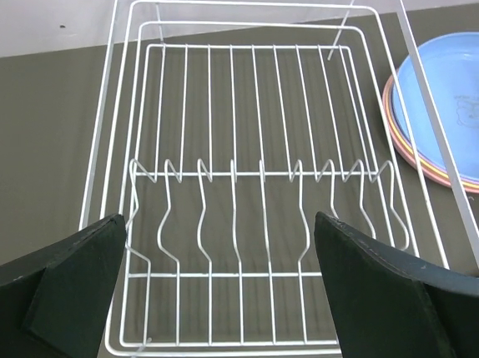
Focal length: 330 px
remaining fingertip advance to the rack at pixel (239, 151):
20 cm
the rack lateral side vs the fingertips:
right
